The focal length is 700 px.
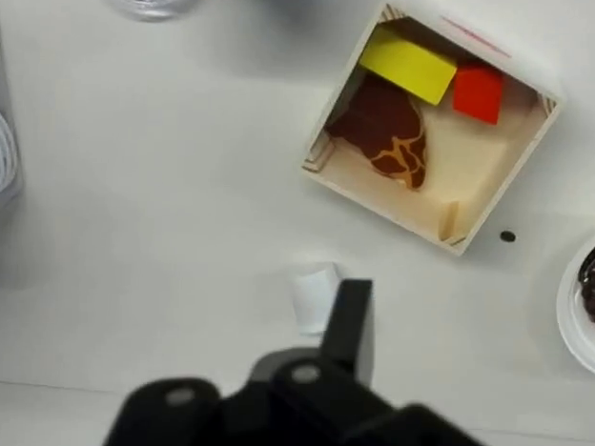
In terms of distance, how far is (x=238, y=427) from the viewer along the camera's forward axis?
11.2 centimetres

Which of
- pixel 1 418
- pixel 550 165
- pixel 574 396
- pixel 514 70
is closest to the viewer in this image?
pixel 514 70

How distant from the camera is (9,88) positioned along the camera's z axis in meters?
0.57

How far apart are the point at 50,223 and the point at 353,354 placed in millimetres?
542

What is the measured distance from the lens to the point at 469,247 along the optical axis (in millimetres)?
543

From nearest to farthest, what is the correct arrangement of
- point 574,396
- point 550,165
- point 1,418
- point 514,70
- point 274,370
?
point 274,370
point 514,70
point 550,165
point 574,396
point 1,418

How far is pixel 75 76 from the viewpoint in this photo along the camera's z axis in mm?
554

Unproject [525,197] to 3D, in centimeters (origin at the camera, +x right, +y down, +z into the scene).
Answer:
(17.4, -1.9, 51.4)

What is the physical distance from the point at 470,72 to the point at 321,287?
0.684 ft

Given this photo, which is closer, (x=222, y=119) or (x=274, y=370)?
(x=274, y=370)

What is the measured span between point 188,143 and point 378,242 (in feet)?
0.54

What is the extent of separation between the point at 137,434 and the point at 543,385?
0.55m

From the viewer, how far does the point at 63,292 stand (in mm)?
648

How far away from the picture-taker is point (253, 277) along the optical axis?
599mm

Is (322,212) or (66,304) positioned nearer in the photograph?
(322,212)

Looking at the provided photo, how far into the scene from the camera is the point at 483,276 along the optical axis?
0.55 meters

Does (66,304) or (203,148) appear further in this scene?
(66,304)

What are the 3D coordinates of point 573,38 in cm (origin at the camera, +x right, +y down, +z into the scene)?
(18.8, -12.7, 45.7)

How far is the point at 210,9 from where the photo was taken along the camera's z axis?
0.51m

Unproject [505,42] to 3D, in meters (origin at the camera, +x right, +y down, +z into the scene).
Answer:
(0.144, -0.126, 0.469)

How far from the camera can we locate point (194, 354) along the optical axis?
0.65 meters

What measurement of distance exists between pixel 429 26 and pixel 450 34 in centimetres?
1.4

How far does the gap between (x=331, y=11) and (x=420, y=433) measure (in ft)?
1.43
